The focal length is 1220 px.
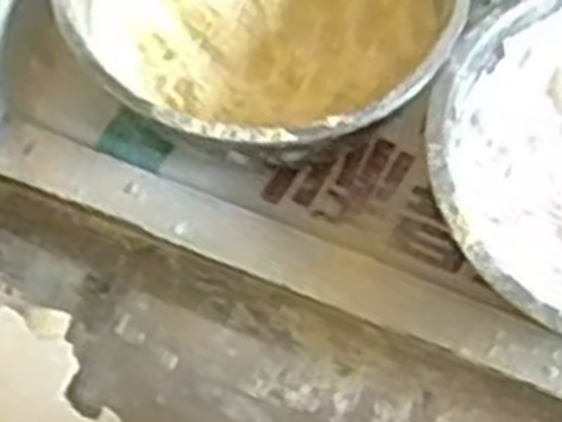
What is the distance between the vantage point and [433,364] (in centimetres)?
69.0

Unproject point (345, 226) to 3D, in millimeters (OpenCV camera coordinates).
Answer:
(36, 9, 686)

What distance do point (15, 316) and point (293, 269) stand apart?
156 millimetres

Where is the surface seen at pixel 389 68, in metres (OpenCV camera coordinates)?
(0.062, -0.081, 0.696)

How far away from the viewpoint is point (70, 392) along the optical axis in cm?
69.3

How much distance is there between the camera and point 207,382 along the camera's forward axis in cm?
69.8

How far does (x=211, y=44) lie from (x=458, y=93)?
0.160 meters

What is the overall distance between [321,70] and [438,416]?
213 mm

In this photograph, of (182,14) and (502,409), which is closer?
(502,409)

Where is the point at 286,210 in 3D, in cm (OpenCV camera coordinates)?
(0.4, 0.0, 69.0)

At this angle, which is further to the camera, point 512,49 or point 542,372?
point 512,49

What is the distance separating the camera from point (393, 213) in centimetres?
69.7

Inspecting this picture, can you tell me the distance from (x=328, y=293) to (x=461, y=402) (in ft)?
0.338

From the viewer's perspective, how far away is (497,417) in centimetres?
67.4

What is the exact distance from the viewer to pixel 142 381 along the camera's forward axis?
69.9cm

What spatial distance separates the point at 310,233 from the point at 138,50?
15.6cm

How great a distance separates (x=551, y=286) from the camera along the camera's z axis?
64.4 centimetres

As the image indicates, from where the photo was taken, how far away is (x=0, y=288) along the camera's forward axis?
0.729m

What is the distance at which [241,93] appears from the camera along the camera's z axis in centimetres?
71.7

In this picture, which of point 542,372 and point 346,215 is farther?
point 346,215

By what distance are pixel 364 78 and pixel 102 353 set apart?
21.7cm
